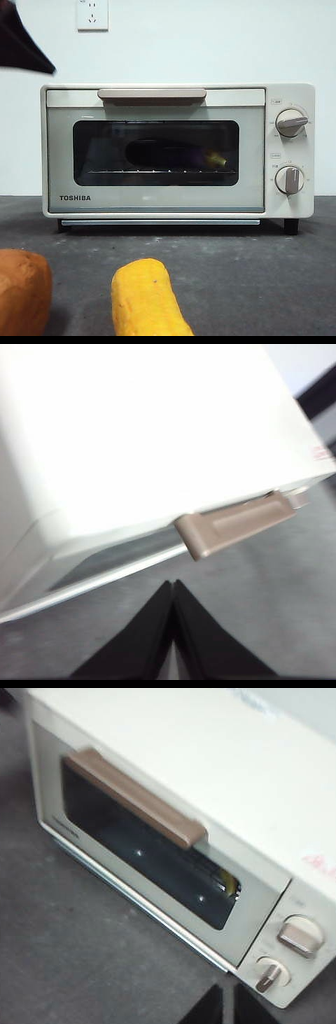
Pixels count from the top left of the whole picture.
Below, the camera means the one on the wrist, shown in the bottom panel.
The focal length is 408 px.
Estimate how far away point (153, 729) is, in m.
0.371
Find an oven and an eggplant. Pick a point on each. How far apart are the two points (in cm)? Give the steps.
Oven: at (227, 791), depth: about 34.6 cm
Eggplant: at (225, 886), depth: about 37.3 cm
Offset in the image plane: about 8.0 cm
Depth offset = 37.3 - 34.6 = 2.7 cm
Straight-line distance = sqrt(offset in the image plane^2 + depth offset^2) = sqrt(8.0^2 + 2.7^2) = 8.4 cm
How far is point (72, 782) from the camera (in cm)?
41.5
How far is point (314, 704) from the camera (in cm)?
69.8
